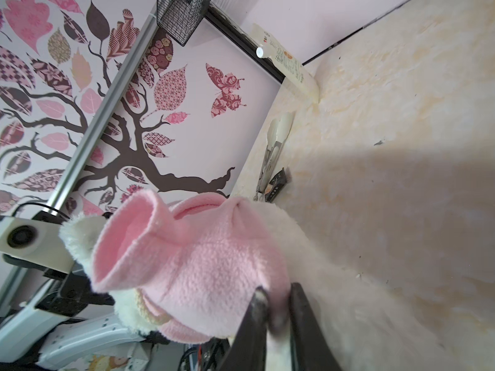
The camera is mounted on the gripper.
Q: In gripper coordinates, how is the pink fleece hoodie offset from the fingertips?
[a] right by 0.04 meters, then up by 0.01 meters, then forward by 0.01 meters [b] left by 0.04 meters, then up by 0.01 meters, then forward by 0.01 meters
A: [b] left by 0.04 meters, then up by 0.01 meters, then forward by 0.01 meters
